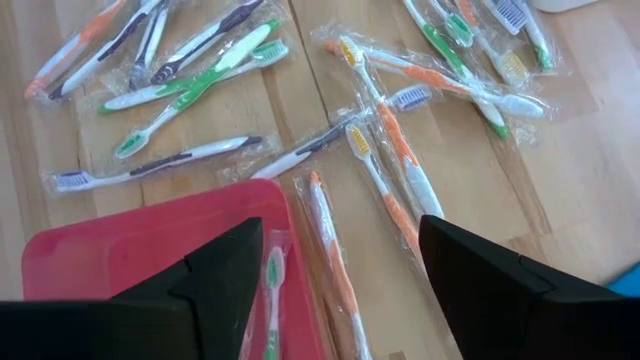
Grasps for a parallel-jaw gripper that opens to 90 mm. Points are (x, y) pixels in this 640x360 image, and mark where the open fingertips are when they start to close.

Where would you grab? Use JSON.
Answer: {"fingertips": [[505, 63], [513, 137]]}

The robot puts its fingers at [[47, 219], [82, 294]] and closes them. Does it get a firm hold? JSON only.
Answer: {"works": true}

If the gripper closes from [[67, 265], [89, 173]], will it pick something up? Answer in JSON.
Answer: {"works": false, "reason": "finger_hits_object"}

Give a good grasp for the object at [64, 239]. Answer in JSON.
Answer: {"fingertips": [[48, 315], [79, 203]]}

